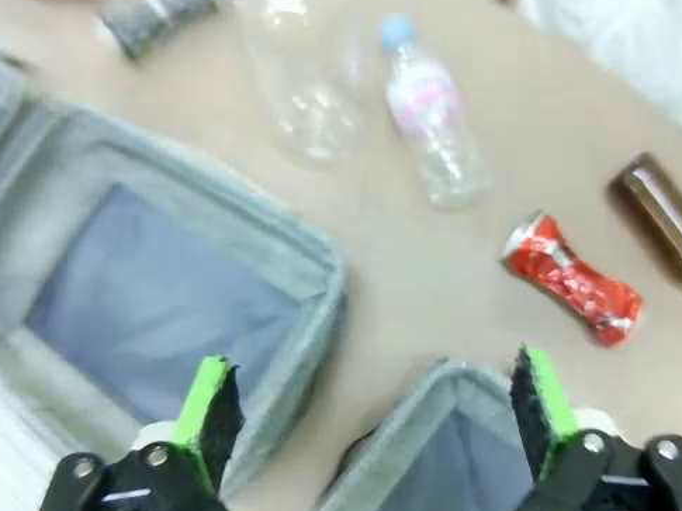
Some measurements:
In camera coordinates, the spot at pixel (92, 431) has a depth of 35 centimeters.
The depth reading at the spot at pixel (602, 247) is 41 centimeters.
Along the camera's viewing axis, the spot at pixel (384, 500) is 38 centimeters out.
